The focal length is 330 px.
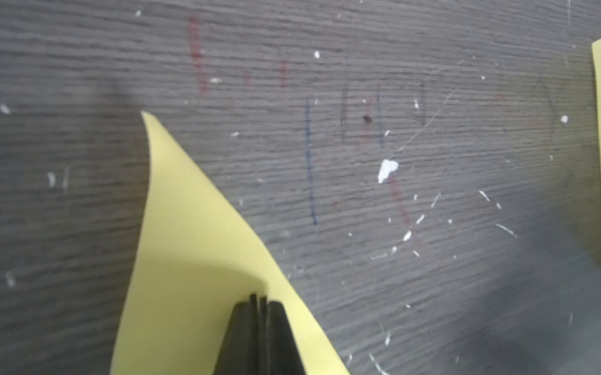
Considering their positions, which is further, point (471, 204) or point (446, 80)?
point (471, 204)

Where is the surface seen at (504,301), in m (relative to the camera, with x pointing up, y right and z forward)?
(-0.050, 0.095, 0.184)

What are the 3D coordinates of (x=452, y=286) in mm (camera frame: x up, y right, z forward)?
(-38, 63, 158)

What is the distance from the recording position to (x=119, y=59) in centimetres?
6.9

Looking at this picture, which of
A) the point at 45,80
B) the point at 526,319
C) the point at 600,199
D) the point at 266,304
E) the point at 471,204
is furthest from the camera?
the point at 600,199

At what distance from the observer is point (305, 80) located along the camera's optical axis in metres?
0.099

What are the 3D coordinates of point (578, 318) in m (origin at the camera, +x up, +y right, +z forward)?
(-0.070, 0.162, 0.237)

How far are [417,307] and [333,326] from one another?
0.138 feet

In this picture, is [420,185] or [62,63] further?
[420,185]

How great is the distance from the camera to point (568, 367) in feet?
0.777

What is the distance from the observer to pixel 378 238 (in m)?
0.128

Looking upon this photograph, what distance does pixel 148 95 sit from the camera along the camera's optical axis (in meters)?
0.074

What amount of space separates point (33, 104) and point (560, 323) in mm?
273

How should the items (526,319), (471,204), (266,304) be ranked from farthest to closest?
(526,319)
(471,204)
(266,304)

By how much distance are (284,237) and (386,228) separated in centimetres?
4.4

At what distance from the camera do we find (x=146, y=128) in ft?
0.247

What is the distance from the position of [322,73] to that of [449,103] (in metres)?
0.064

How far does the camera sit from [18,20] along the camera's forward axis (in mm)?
56

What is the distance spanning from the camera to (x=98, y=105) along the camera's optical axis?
68 mm

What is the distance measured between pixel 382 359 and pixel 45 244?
0.401 feet

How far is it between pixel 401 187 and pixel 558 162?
0.120 m

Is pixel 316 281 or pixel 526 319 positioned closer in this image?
pixel 316 281

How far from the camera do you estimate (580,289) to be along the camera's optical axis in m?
0.234
